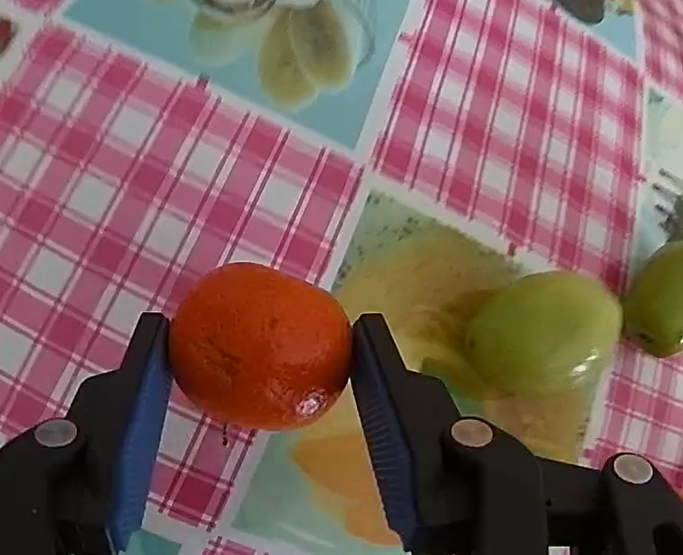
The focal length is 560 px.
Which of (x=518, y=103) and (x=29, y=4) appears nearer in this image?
(x=29, y=4)

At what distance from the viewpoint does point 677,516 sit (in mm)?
66

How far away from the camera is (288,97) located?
7.15 inches

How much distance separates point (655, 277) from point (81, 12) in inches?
9.17

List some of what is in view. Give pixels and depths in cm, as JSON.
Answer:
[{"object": "orange", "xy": [260, 345], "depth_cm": 10.6}]

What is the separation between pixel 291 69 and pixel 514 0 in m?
0.123

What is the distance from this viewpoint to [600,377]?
19.9 centimetres

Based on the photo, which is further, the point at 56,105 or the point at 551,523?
the point at 56,105

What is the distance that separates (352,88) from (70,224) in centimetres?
10.8

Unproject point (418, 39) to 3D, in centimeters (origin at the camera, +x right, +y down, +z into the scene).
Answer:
(3.3, -9.3, 20.6)

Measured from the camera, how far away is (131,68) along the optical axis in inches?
6.52

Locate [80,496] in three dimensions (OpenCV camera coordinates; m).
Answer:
(-0.035, 0.033, 0.069)

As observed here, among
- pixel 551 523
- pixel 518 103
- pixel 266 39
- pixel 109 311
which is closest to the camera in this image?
pixel 551 523

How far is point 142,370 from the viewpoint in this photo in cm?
9.6

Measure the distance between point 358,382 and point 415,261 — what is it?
7.6 cm

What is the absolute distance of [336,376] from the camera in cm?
11.3

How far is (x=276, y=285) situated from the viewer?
0.113m

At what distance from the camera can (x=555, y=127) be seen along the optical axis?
0.218m
